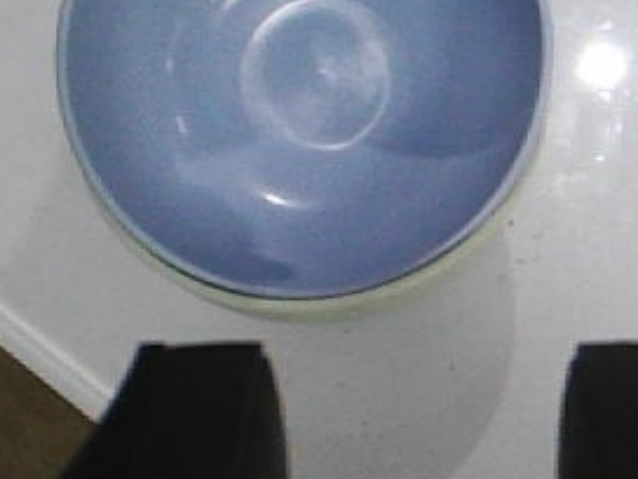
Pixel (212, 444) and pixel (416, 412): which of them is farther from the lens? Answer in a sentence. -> Pixel (416, 412) is further.
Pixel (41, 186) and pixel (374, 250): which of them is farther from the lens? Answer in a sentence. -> Pixel (41, 186) is further.
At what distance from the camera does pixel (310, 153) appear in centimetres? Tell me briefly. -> Maybe 36.9 centimeters.
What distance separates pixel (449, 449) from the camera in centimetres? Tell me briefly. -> Roughly 34.0 centimeters.
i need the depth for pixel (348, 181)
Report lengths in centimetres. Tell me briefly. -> Roughly 36.3 centimeters.
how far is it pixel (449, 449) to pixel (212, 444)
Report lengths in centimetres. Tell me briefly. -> approx 25.1 centimeters
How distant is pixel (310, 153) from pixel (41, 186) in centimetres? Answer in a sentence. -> I'd say 9.3 centimeters.
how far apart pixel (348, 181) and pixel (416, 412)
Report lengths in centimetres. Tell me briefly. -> Somewhere around 7.3 centimeters.
